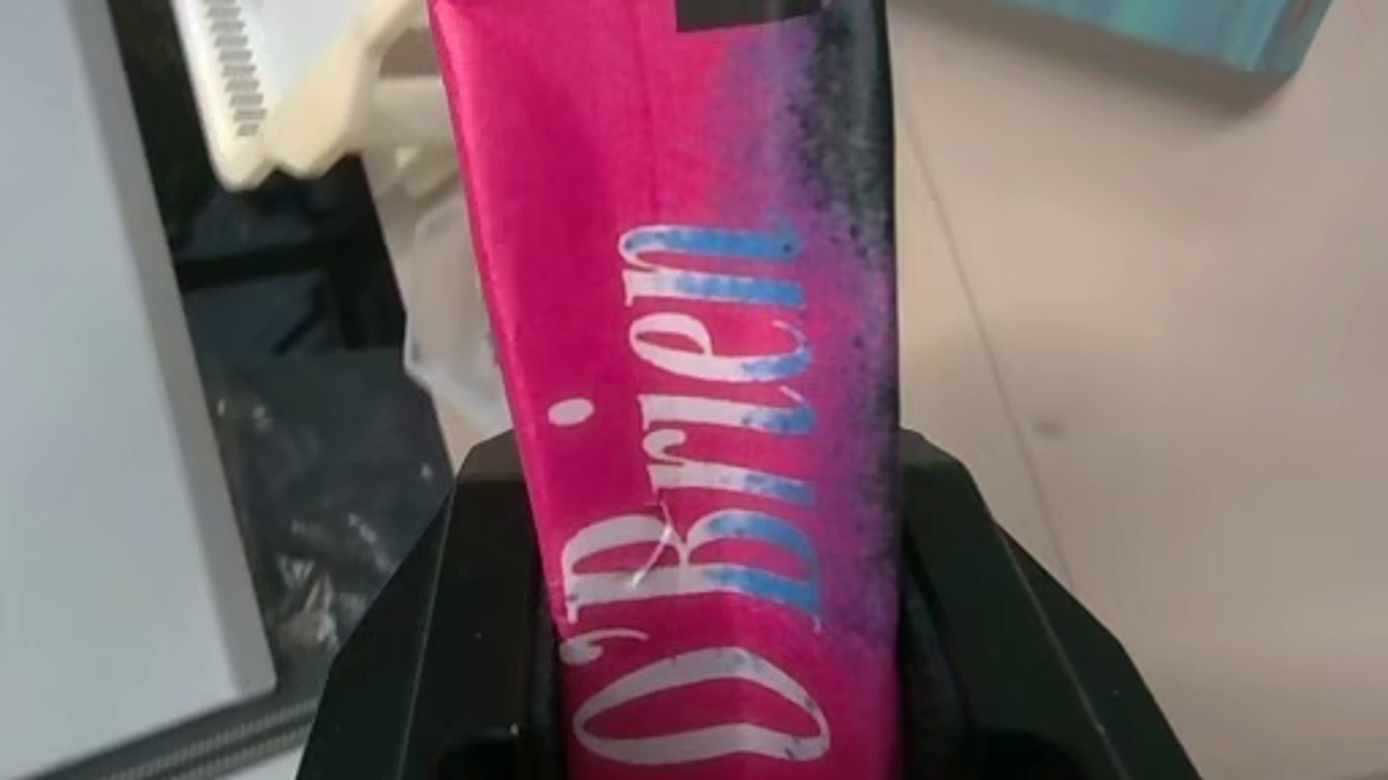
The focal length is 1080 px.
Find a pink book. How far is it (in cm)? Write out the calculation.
Location: (672, 267)
Edge pixels: (497, 354), (896, 344)
Apparent span = sqrt((896 - 497)**2 + (354 - 344)**2) = 399 px
True span ~ 2.3 cm
Distance from the camera = focal length * true span / apparent span = 1080 * 2.3 / 399 = 6.2 cm
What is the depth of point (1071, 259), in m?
0.34
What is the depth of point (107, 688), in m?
0.67
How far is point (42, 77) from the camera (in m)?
0.69
